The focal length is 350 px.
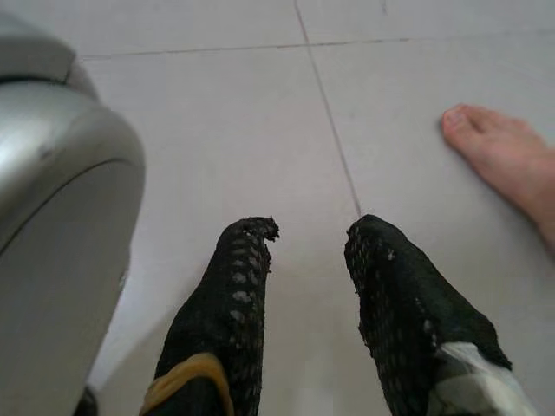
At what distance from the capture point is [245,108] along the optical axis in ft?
1.326

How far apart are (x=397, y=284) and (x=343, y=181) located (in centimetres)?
33.3

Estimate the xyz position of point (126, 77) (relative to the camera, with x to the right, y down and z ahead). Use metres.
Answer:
(-0.171, -0.146, 0.393)

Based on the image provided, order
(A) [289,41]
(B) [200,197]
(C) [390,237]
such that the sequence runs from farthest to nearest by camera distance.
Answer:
(A) [289,41]
(B) [200,197]
(C) [390,237]

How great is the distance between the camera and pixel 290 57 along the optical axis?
439mm

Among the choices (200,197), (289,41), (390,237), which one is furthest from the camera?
(289,41)

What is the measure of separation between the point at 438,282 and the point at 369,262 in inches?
0.66

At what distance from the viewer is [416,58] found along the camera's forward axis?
0.471 meters

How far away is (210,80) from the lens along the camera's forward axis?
1.343 feet

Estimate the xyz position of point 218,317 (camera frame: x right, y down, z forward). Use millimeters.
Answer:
(-10, 19, 61)

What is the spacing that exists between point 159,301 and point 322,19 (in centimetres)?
40.6

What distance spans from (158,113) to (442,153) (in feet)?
1.110

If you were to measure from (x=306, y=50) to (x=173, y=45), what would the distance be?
16.4 cm

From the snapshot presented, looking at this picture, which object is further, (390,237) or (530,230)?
(530,230)

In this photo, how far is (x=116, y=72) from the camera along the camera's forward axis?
1.289ft

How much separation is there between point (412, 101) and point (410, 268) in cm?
42.9

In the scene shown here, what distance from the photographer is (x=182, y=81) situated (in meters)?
0.403

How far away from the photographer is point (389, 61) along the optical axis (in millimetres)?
462

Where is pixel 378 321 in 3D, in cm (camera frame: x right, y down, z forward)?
(2.1, 2.4, 7.3)

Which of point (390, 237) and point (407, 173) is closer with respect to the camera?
point (390, 237)

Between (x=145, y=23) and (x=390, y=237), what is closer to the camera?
(x=390, y=237)

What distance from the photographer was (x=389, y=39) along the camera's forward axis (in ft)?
1.559

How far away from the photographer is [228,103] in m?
0.403
